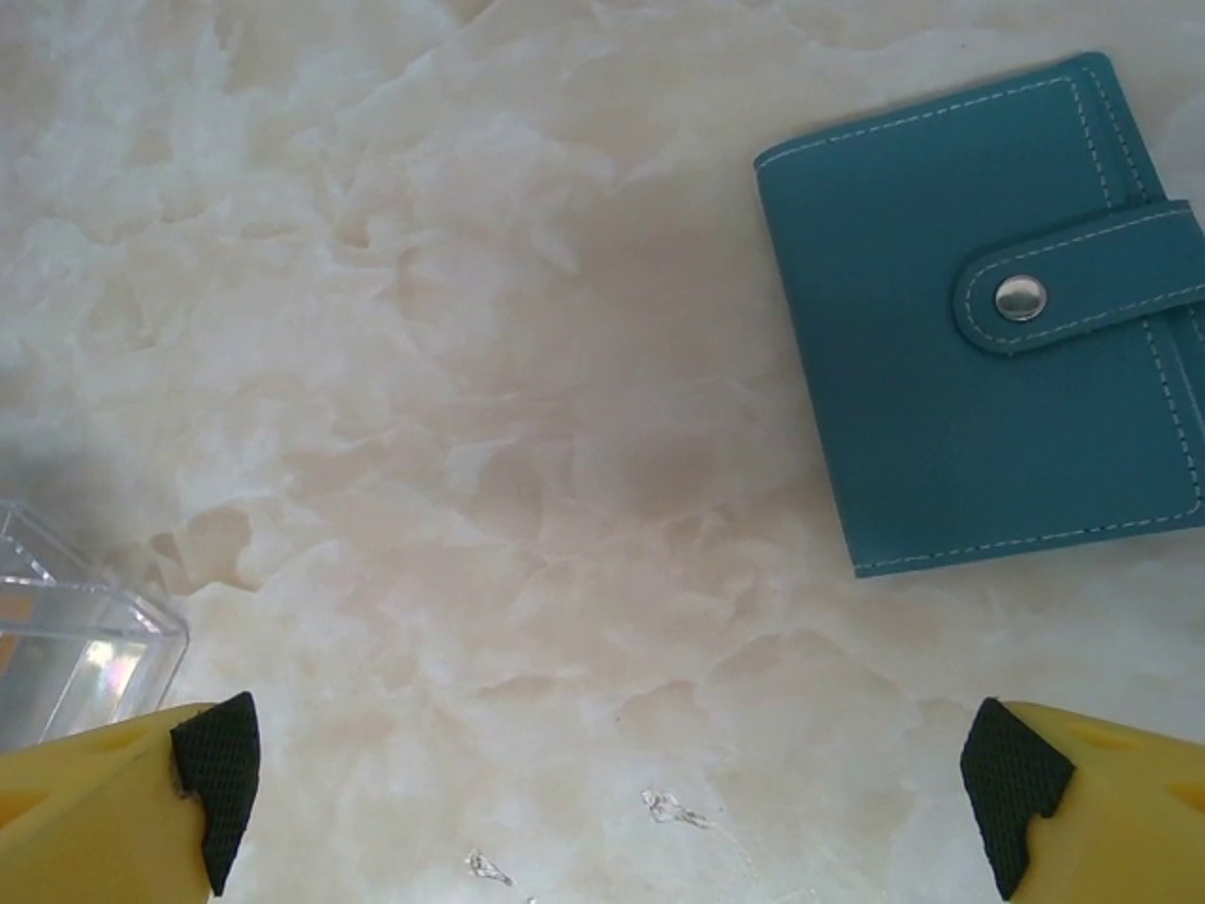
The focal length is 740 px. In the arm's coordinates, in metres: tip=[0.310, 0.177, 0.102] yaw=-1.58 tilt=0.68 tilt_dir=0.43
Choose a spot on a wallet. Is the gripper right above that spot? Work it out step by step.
Wallet: at (993, 268)
Where the gripper would land: (728, 659)
Offset right in the image ~ 0.063 m
Offset up in the image ~ 0.085 m
Image right, in the arm's axes = (cos(yaw), sin(yaw)) = (cos(-1.58), sin(-1.58)) = (-0.009, -1.000)
Image up, in the arm's axes = (-sin(yaw), cos(yaw)) = (1.000, -0.009)
Move = offset right * image right + offset up * image up = 0.063 * (-0.009, -1.000) + 0.085 * (1.000, -0.009) = (0.084, -0.064) m
New position = tip + move = (0.310, 0.177) + (0.084, -0.064) = (0.394, 0.113) m
Length of the move = sqrt(0.084**2 + (-0.064)**2) = 0.106 m
Lined up (within 0.02 m)? 0.106 >= 0.02, so no
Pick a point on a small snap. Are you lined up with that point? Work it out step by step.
Small snap: at (1019, 296)
Where the gripper would land: (728, 659)
Offset right in the image ~ 0.067 m
Offset up in the image ~ 0.078 m
Image right, in the arm's axes = (cos(yaw), sin(yaw)) = (cos(-1.58), sin(-1.58)) = (-0.009, -1.000)
Image up, in the arm's axes = (-sin(yaw), cos(yaw)) = (1.000, -0.009)
Move = offset right * image right + offset up * image up = 0.067 * (-0.009, -1.000) + 0.078 * (1.000, -0.009) = (0.077, -0.068) m
New position = tip + move = (0.310, 0.177) + (0.077, -0.068) = (0.387, 0.109) m
Length of the move = sqrt(0.077**2 + (-0.068)**2) = 0.103 m
Lined up (within 0.02 m)? 0.103 >= 0.02, so no
